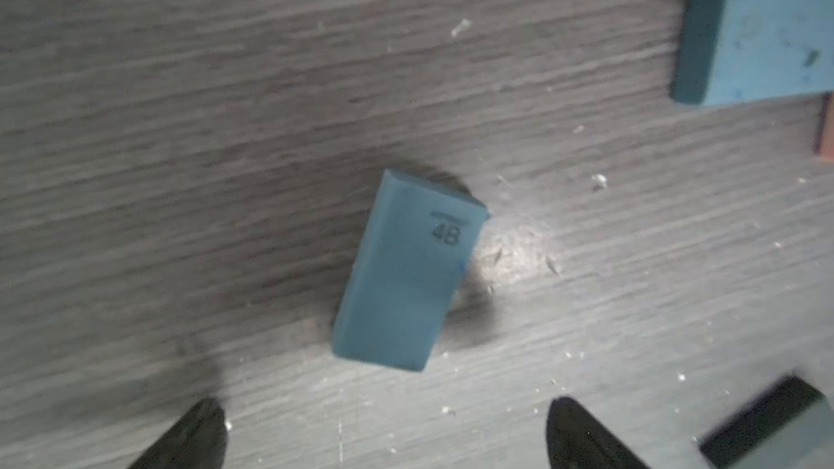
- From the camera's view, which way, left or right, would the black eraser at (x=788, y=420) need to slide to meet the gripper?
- Left
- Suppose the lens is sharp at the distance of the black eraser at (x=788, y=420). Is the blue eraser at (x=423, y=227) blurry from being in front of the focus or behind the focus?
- In front of the focus
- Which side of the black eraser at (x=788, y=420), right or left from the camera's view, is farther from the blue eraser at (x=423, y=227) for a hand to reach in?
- Right
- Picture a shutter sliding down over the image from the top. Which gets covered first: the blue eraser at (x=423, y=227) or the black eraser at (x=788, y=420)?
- The blue eraser
